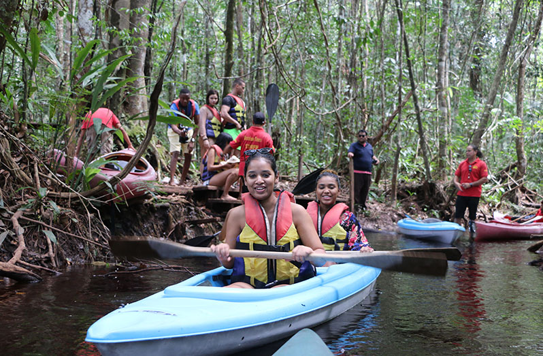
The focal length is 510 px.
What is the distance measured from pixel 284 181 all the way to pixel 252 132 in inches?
220

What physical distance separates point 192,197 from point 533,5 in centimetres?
1041

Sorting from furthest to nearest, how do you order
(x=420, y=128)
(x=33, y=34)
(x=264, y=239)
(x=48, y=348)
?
1. (x=420, y=128)
2. (x=33, y=34)
3. (x=264, y=239)
4. (x=48, y=348)

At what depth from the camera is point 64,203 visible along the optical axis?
17.9 ft

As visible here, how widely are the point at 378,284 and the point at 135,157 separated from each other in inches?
112

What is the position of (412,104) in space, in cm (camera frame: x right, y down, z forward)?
(369, -193, 1344)

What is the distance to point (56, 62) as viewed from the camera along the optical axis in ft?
17.5

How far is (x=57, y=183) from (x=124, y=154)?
1.17 meters

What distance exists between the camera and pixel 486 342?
3406 mm

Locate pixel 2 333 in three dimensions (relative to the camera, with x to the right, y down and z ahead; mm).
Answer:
(-1672, 968, 3176)

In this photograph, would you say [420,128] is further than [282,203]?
Yes

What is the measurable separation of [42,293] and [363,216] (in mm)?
7996

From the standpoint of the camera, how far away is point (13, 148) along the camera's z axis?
523 cm

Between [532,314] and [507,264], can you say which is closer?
[532,314]

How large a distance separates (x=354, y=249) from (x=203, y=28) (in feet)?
48.0

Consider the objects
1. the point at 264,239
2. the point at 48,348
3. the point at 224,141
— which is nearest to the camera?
the point at 48,348

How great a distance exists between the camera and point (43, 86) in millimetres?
6789

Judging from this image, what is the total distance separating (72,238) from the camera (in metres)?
5.54

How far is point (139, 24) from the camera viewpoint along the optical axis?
356 inches

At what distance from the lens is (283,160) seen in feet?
46.2

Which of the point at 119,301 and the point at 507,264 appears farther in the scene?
the point at 507,264

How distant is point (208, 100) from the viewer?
8125 mm

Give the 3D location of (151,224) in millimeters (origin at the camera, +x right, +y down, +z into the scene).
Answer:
(-1584, 619, 6742)
